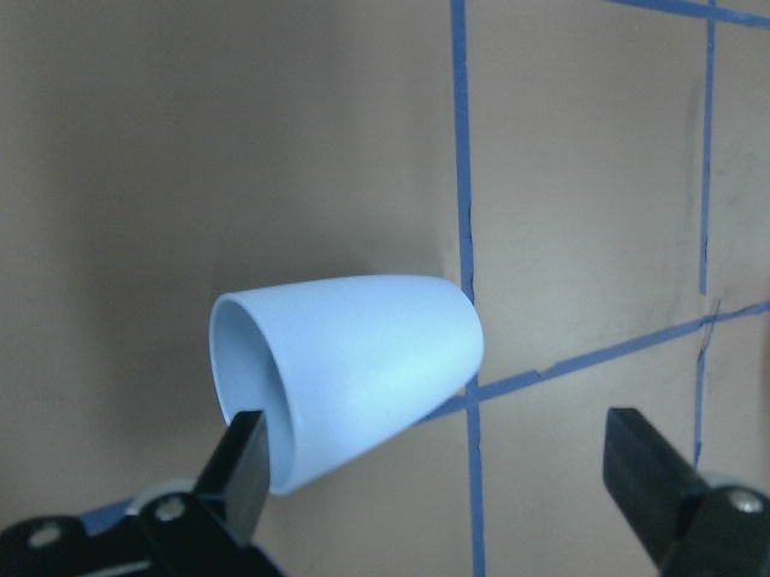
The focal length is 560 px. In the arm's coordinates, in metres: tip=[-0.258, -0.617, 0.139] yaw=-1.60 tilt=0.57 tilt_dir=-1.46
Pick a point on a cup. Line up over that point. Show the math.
Cup: at (349, 360)
Spot straight below the gripper: (344, 373)
Offset right in the picture ≈ 0.004 m
Offset up in the picture ≈ 0.003 m
Picture right, in the arm's axes = (cos(yaw), sin(yaw)) = (cos(-1.60), sin(-1.60)) = (-0.029, -1.000)
Picture up, in the arm's axes = (-sin(yaw), cos(yaw)) = (1.000, -0.029)
Move = offset right × picture right + offset up × picture up = 0.004 × (-0.029, -1.000) + 0.003 × (1.000, -0.029) = (0.003, -0.004) m
New position = tip + move = (-0.258, -0.617) + (0.003, -0.004) = (-0.255, -0.621) m
Distance to move = √(0.003² + (-0.004)²) = 0.005 m
Lined up before the move (within 0.02 m)? 0.005 < 0.02, so yes
